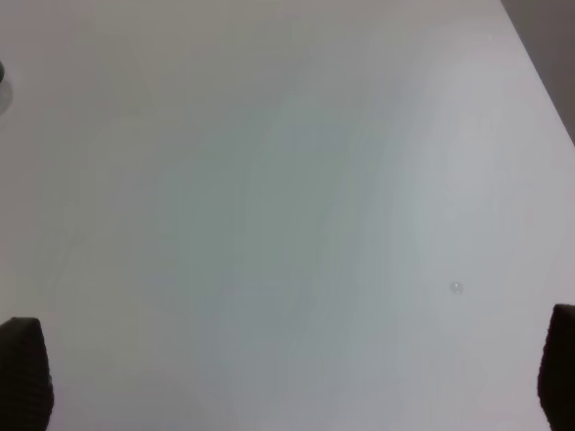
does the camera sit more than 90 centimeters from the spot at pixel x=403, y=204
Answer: no
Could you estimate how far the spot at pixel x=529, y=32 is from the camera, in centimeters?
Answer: Looks like 76.0 centimeters.
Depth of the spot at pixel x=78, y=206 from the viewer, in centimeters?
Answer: Roughly 41.6 centimeters from the viewpoint.
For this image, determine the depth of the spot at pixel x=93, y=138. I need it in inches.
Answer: 18.0 inches or so.
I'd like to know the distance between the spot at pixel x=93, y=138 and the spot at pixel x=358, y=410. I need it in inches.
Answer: Best guess: 11.1 inches.
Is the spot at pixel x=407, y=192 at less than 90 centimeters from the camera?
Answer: yes
